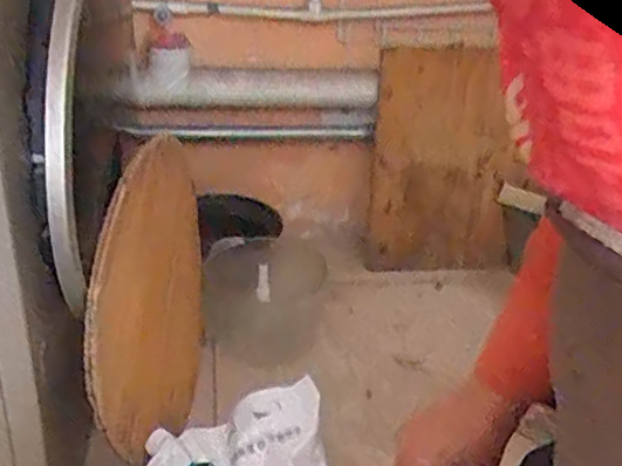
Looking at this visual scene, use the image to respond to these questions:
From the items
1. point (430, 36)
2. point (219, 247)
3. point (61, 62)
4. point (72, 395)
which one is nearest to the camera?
point (61, 62)

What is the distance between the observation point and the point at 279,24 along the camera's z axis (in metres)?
1.368

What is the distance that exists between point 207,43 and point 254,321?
526mm

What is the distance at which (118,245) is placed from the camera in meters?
0.791

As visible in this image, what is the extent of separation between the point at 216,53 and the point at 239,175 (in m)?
0.244

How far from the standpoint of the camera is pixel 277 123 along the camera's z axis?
54.01 inches

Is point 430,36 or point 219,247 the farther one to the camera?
point 430,36

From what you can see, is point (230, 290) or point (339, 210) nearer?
point (230, 290)

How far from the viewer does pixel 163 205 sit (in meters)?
0.996

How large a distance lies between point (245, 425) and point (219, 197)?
0.585 m

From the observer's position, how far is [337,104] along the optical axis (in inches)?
54.99

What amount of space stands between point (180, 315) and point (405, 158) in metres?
0.585

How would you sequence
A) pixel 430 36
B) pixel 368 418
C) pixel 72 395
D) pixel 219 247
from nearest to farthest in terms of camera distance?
1. pixel 72 395
2. pixel 368 418
3. pixel 219 247
4. pixel 430 36

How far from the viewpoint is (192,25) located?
50.52 inches

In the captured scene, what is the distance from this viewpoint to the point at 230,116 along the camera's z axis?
1333mm

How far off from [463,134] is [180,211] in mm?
634

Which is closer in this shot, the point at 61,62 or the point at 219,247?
the point at 61,62

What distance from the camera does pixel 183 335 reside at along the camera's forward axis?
3.671ft

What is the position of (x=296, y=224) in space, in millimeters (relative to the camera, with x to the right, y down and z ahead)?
(-30, -19, 1480)

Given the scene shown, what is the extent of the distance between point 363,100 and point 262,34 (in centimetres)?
23.6

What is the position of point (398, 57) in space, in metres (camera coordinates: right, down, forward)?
(0.173, -0.345, 1.393)

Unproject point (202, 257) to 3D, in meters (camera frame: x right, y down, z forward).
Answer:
(-0.191, 0.042, 1.219)

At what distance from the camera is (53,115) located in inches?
25.02
